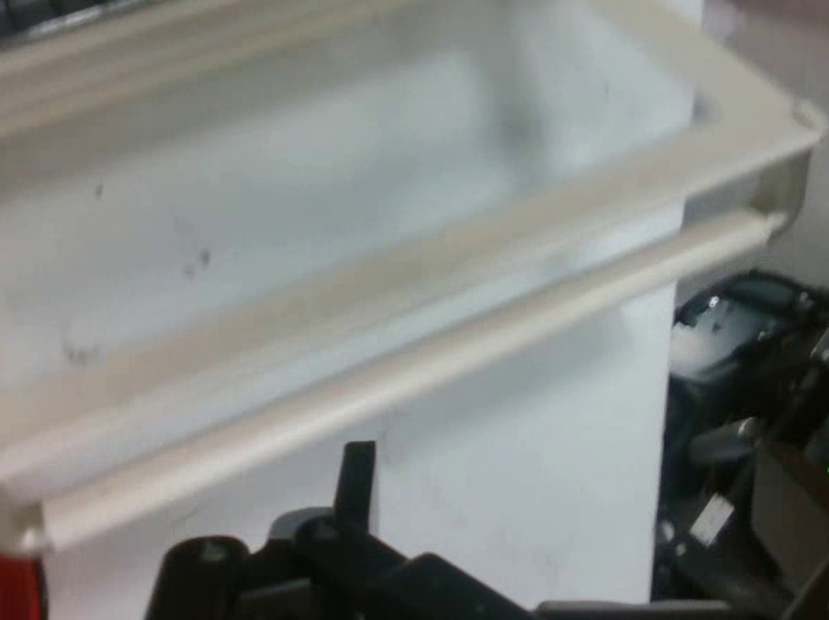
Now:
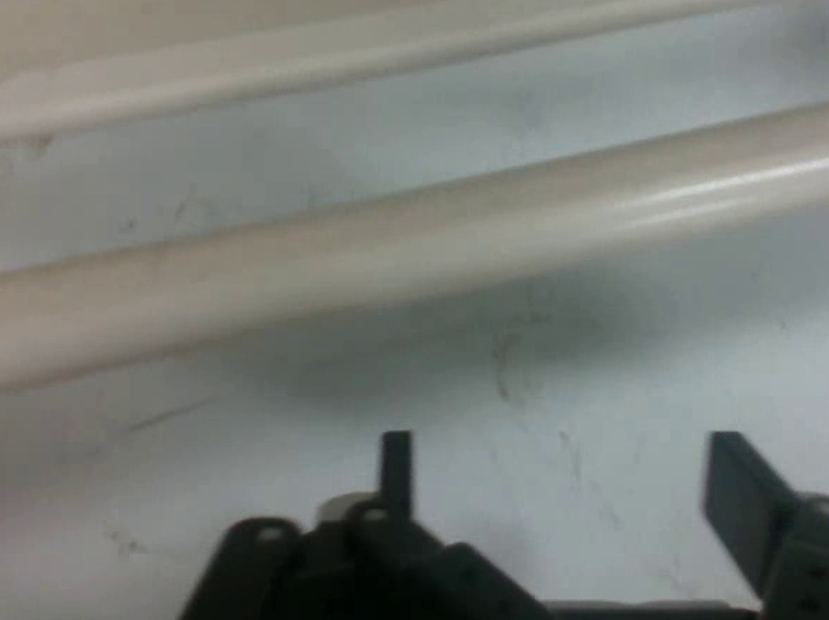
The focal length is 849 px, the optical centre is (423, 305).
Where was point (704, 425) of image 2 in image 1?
[513, 443]
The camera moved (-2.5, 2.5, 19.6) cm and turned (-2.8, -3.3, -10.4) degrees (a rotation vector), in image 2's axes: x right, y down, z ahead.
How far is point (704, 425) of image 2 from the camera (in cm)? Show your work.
Match in image 1: (513, 443)
Lens distortion: small
Without the rotation = (513, 443) rotated by (2.8, 3.3, 10.4) degrees = (539, 420)
Disparity in x = 539 − 704 = -165 px
Pixels from centre = 539 − 423 = 116 px
Depth = (focal length × move right − pixels from centre × move ahead) ÷ disparity = (849 × (-2.5) − 116 × 19.6) ÷ (-165) = (-2122.5 − 2273.6) ÷ (-165) = -4396.1 ÷ (-165) = 26.6 cm
